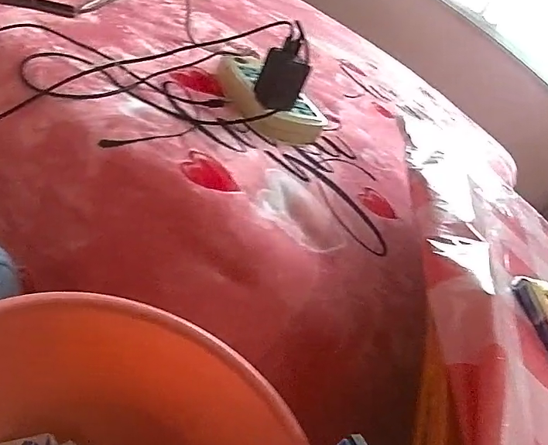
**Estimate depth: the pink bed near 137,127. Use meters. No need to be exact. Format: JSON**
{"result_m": 0.40}

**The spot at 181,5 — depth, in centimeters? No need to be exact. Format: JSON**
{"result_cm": 91}

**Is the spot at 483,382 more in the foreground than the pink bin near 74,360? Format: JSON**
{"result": true}

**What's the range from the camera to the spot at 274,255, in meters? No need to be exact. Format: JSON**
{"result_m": 0.34}

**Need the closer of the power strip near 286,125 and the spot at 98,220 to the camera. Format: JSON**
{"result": "spot at 98,220"}

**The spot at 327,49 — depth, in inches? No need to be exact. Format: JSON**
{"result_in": 45}

